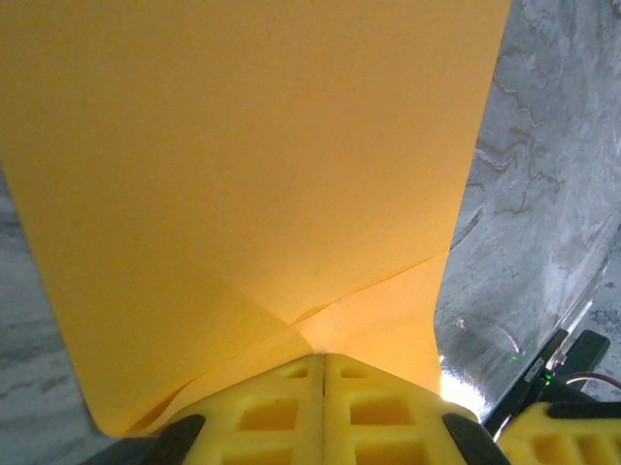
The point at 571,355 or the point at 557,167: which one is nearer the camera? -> Going with the point at 557,167.
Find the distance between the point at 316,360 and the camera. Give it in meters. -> I'd estimate 0.085 metres.
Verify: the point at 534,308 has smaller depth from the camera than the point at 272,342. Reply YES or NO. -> NO.
